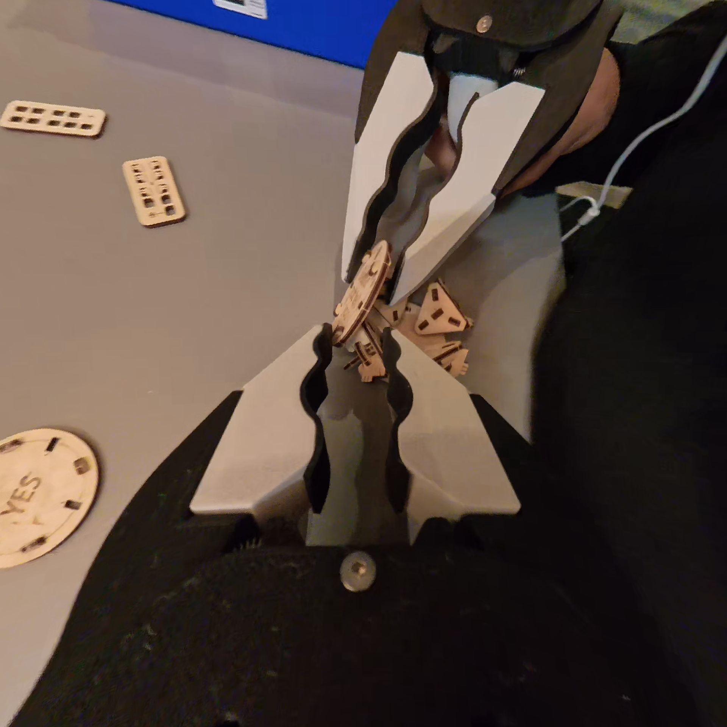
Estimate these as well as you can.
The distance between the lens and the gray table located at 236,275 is 0.180 meters.
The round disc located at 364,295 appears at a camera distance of 0.135 meters.
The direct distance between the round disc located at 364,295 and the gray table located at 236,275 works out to 0.090 meters.
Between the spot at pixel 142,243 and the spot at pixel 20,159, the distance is 0.096 meters.
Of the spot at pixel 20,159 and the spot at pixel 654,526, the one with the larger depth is the spot at pixel 20,159.
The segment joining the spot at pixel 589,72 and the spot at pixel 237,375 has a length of 0.194 meters.
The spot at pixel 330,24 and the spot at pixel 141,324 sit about 0.274 meters from each other.
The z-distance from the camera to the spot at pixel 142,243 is 0.178 meters.
